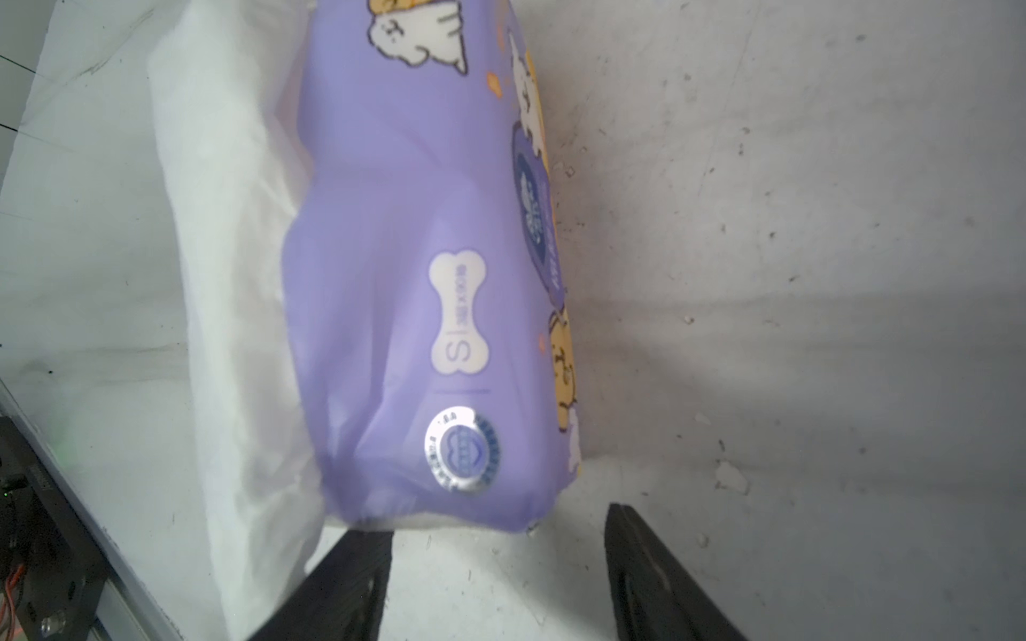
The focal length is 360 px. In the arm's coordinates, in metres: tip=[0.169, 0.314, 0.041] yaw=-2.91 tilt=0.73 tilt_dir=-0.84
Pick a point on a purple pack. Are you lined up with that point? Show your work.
Purple pack: pixel (410, 250)
Going straight down, the gripper lands at: (535, 496)
Gap right in the image ≈ -0.004 m
Gap up in the image ≈ 0.058 m
Image right, in the arm's axes = (cos(yaw), sin(yaw)) = (cos(-2.91), sin(-2.91)) = (-0.973, -0.230)
Image up, in the arm's axes = (-sin(yaw), cos(yaw)) = (0.230, -0.973)
Move = gap right * image right + gap up * image up = -0.004 * (-0.973, -0.230) + 0.058 * (0.230, -0.973) = (0.017, -0.056) m
New position = tip + move = (0.169, 0.314) + (0.017, -0.056) = (0.186, 0.258) m
Distance to move = sqrt(0.017^2 + (-0.056)^2) = 0.059 m
Lined up (within 0.02 m)? 0.059 >= 0.02, so no
